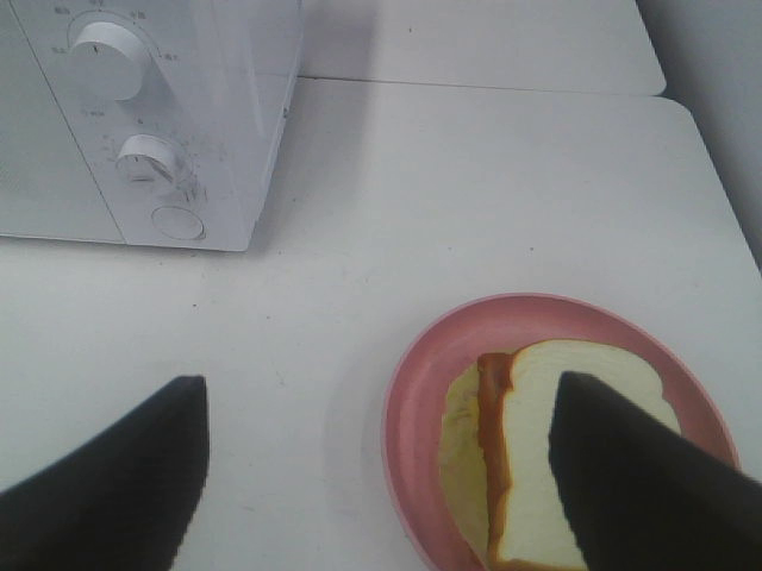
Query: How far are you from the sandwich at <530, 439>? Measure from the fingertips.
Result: Something like 231 mm.
